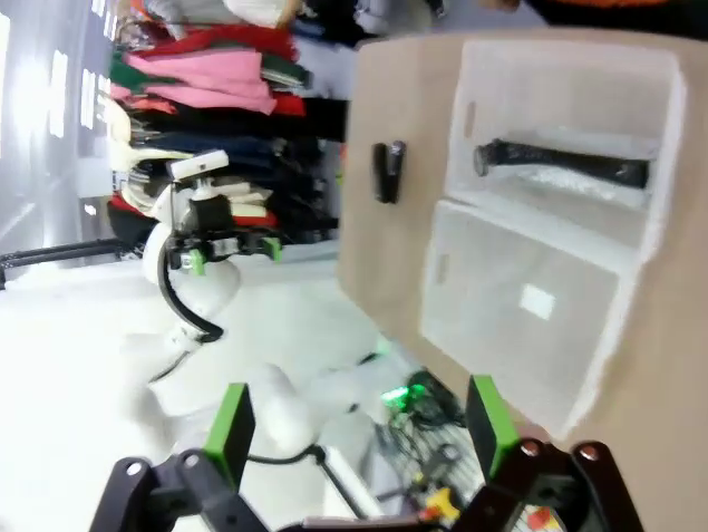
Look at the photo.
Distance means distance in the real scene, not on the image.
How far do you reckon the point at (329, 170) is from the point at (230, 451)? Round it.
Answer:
approximately 3.10 meters
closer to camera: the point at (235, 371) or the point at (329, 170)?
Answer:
the point at (235, 371)
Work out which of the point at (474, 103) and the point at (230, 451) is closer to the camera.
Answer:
the point at (230, 451)
